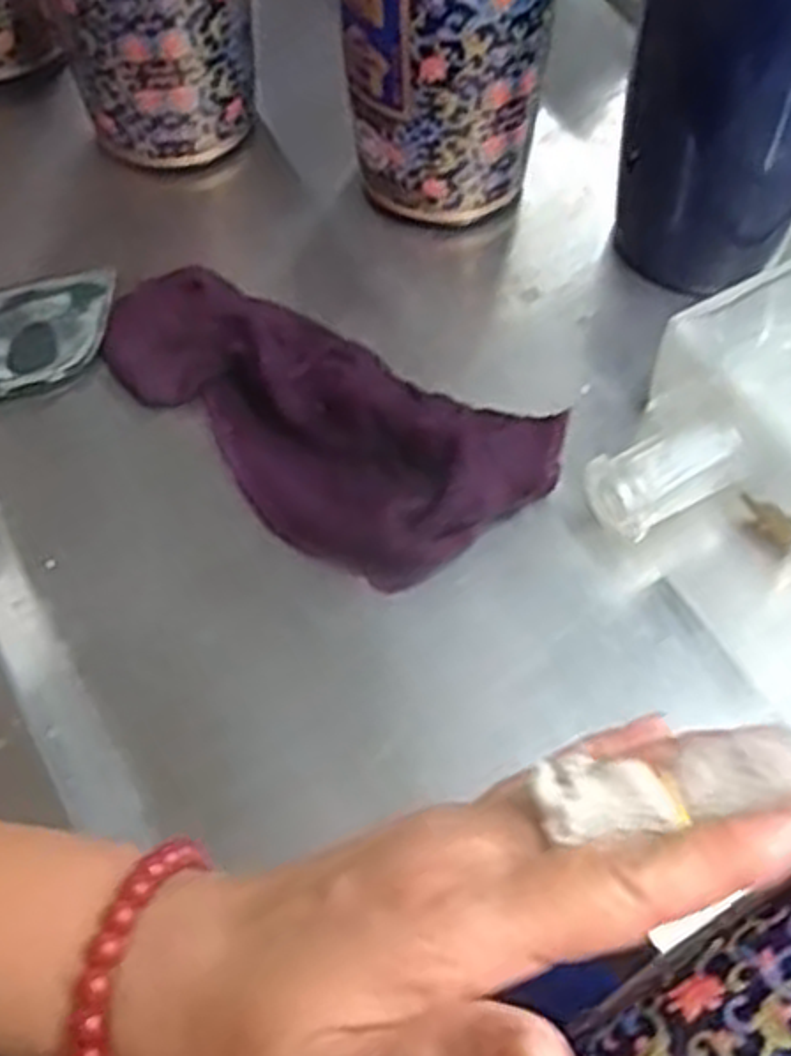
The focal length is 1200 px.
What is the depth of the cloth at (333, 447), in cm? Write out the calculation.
Opposite edges: (109, 314), (550, 491)
Physical size ≈ 18.5 cm
Size in pixels = √((550 − 109)² + (491 − 314)²) = 475 px
Distance = focal length × physical size / size in pixels = 1200 × 18.5 / 475 = 46.7 cm
